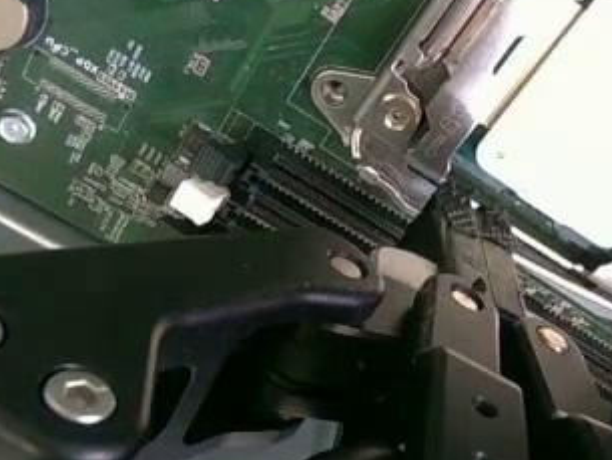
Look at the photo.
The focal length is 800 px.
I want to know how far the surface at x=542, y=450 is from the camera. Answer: approximately 3.9 in
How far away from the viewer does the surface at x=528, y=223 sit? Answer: approximately 6.6 in
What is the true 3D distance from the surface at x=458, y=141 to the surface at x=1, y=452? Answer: approximately 4.4 in
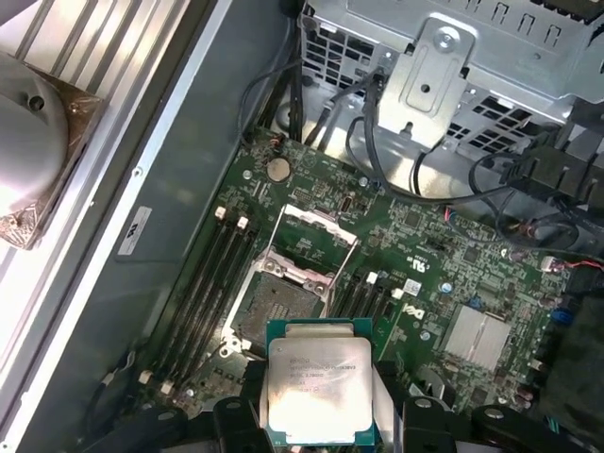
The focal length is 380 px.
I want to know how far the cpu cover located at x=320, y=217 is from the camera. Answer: approximately 12.5 in
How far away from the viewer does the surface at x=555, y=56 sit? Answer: approximately 9.7 in
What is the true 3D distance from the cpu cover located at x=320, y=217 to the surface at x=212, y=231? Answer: approximately 3.6 in
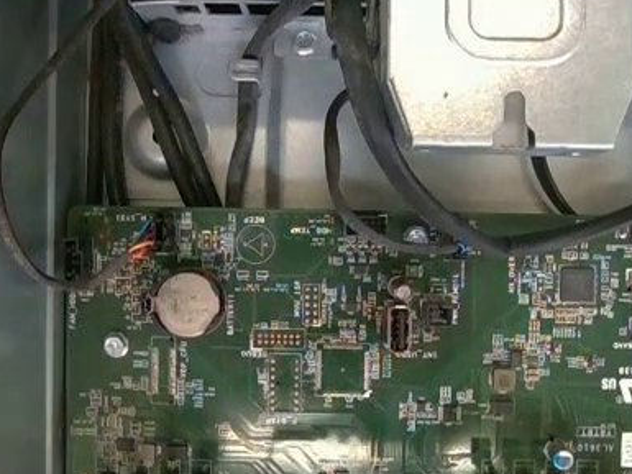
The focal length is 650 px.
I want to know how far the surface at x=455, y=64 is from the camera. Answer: approximately 4.9 in
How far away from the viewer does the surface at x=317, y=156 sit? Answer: approximately 8.7 in
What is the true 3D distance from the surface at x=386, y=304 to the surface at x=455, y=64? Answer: approximately 3.9 in
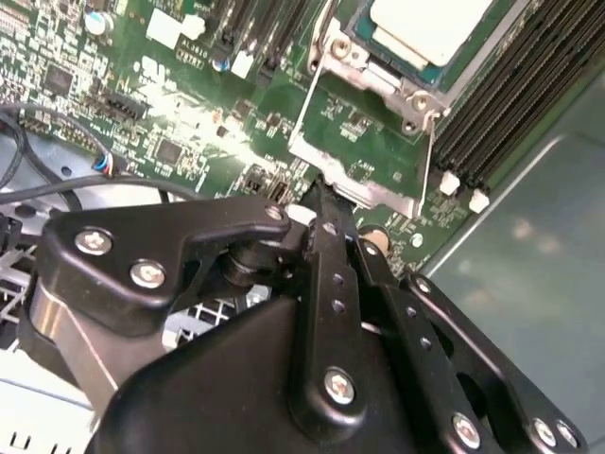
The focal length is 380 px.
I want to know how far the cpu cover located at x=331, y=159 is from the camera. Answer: approximately 7.8 in
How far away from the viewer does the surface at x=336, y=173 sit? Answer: approximately 7.8 in
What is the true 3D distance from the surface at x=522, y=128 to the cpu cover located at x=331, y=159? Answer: approximately 3.8 in
